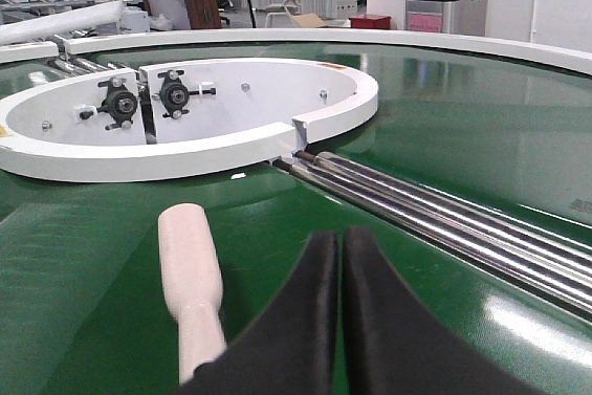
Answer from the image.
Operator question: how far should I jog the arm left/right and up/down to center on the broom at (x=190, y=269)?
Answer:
9.8 centimeters to the left; 14.2 centimeters down
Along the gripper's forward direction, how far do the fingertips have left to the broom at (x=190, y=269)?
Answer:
approx. 20.0 centimeters
